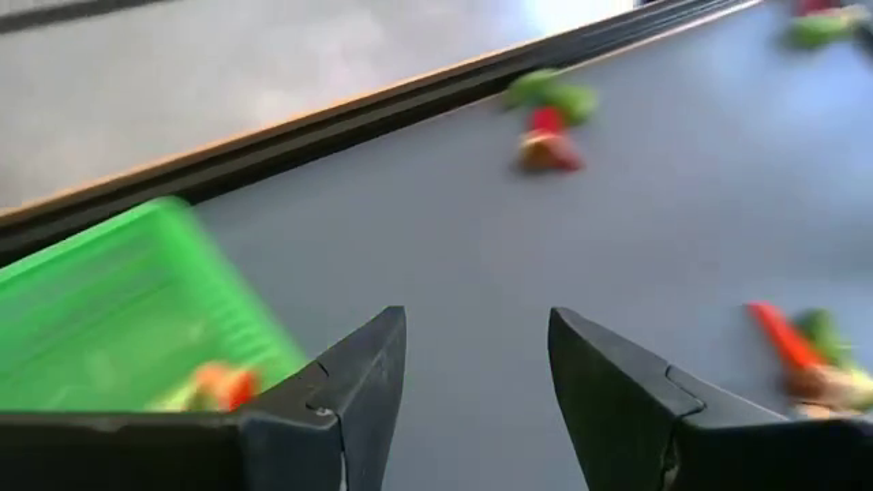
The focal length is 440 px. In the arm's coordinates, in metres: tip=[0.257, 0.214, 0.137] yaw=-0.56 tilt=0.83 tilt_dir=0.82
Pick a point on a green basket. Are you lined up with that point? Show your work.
Green basket: at (111, 307)
Where the gripper would land if lowered vertically: (404, 406)
Gap right in the picture ≈ -0.147 m
Gap up in the picture ≈ 0.037 m
Picture right, in the arm's axes = (cos(yaw), sin(yaw)) = (cos(-0.56), sin(-0.56)) = (0.847, -0.531)
Picture up, in the arm's axes = (-sin(yaw), cos(yaw)) = (0.531, 0.847)
Move = gap right × picture right + gap up × picture up = -0.147 × (0.847, -0.531) + 0.037 × (0.531, 0.847) = (-0.105, 0.109) m
New position = tip + move = (0.257, 0.214) + (-0.105, 0.109) = (0.152, 0.323) m
Distance to move = √((-0.105)² + 0.109²) = 0.151 m
Lined up (within 0.02 m)? 0.151 ≥ 0.02, so no
